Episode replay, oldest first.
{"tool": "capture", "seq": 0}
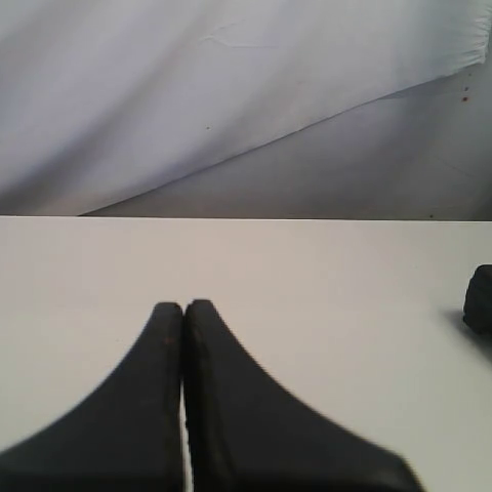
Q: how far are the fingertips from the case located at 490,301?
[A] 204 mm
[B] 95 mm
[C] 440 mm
C
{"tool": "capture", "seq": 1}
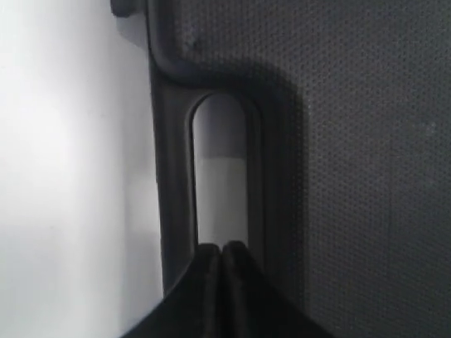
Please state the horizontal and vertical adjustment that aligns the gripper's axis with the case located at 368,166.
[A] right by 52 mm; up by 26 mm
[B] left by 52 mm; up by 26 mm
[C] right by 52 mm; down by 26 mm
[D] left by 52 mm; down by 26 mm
A
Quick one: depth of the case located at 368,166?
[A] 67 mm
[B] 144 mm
B
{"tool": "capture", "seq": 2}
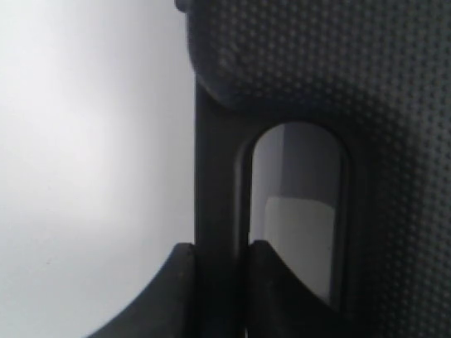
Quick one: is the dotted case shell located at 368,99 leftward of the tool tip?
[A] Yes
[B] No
B
